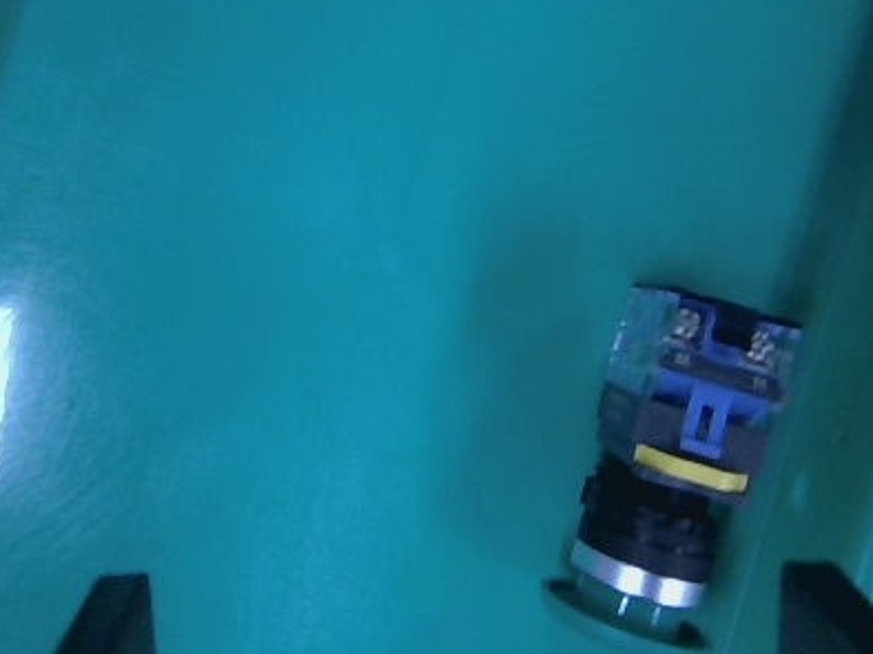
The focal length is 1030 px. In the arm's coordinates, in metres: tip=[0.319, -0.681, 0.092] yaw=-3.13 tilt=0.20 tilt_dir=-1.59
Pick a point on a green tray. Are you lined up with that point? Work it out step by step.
Green tray: at (331, 32)
Going straight down, the gripper lands at: (433, 491)
Gap right in the image ≈ -0.023 m
Gap up in the image ≈ 0.112 m
Image right, in the arm's axes = (cos(yaw), sin(yaw)) = (cos(-3.13), sin(-3.13)) = (-1.000, -0.012)
Image up, in the arm's axes = (-sin(yaw), cos(yaw)) = (0.012, -1.000)
Move = gap right × image right + gap up × image up = -0.023 × (-1.000, -0.012) + 0.112 × (0.012, -1.000) = (0.024, -0.112) m
Target = tip + move = (0.319, -0.681) + (0.024, -0.112) = (0.343, -0.793) m
Length of the move = √(0.024² + (-0.112)²) = 0.115 m
Lined up (within 0.02 m)? 0.115 ≥ 0.02, so no
